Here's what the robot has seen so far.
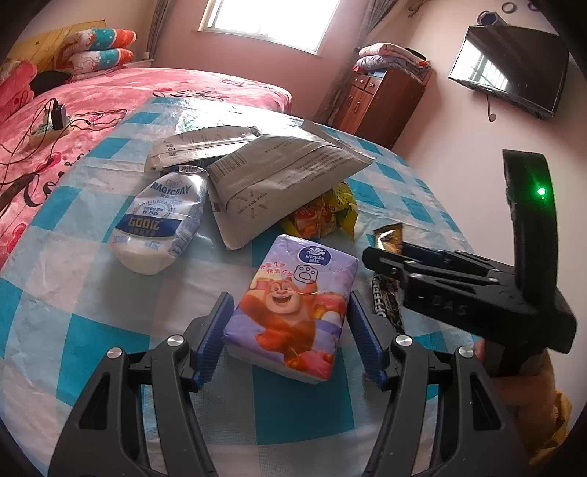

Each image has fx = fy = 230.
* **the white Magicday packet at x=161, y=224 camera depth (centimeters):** 12.1
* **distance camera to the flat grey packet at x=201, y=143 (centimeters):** 19.8
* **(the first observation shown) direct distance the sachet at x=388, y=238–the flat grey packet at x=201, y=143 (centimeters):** 20.4
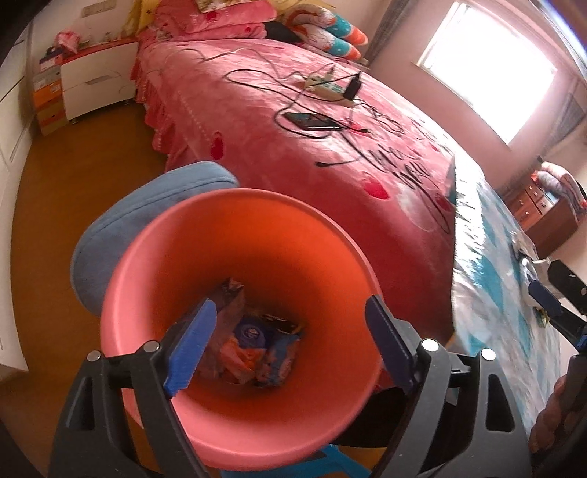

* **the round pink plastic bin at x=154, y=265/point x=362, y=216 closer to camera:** round pink plastic bin at x=154, y=265
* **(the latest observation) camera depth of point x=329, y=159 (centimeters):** 32.5
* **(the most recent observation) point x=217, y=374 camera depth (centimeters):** 23.4
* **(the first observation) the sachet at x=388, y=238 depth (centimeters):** 19.8
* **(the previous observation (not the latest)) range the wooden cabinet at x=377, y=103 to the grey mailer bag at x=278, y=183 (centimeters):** 148.7
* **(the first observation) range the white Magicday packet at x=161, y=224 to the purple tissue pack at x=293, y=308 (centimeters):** 9.2
